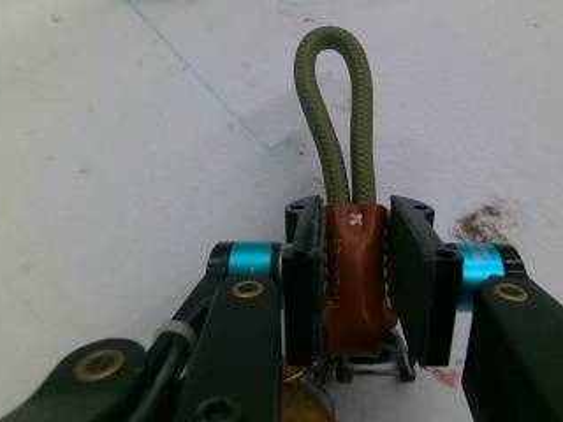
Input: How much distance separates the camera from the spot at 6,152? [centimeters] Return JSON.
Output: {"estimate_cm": 16.2}
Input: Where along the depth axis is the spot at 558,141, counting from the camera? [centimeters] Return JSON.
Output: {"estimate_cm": 14.8}
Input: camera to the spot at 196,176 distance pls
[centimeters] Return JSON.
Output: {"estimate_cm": 15.2}
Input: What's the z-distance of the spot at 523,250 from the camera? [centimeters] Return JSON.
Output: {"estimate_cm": 13.1}
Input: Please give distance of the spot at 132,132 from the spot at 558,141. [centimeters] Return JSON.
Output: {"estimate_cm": 17.6}
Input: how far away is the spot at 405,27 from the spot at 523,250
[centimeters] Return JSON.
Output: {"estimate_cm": 11.7}
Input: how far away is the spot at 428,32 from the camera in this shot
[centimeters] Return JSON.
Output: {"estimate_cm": 17.6}
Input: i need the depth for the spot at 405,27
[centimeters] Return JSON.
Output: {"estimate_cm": 17.8}
